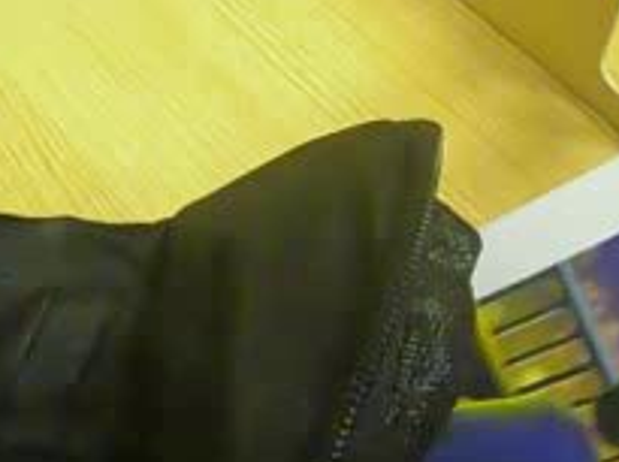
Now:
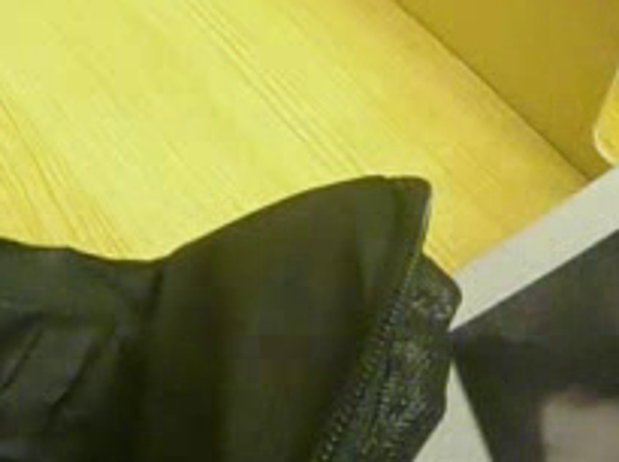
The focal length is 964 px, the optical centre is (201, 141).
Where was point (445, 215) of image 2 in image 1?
[456, 158]
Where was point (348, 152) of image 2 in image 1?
[349, 98]
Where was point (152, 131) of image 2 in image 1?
[144, 91]
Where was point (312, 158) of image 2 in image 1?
[312, 107]
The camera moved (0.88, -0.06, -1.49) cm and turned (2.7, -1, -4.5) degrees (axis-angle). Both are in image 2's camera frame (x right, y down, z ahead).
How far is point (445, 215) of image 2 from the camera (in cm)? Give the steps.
Match in image 1: (456, 158)
Lens distortion: too large to triangulate
Depth by eye ≈ 46.0 cm
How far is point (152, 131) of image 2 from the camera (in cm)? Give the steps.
Match in image 1: (144, 91)
Lens distortion: too large to triangulate
Depth by eye ≈ 50.2 cm
